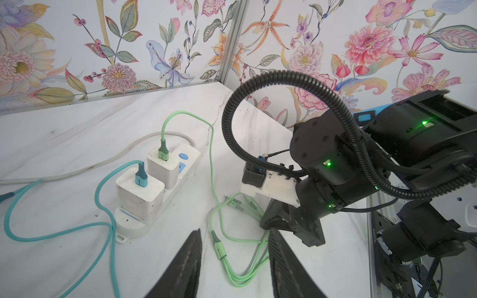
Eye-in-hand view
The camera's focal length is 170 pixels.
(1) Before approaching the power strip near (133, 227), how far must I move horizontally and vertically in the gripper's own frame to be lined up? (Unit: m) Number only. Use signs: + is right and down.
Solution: (-0.143, 0.112)
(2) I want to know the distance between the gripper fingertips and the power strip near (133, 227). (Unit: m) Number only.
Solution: 0.205
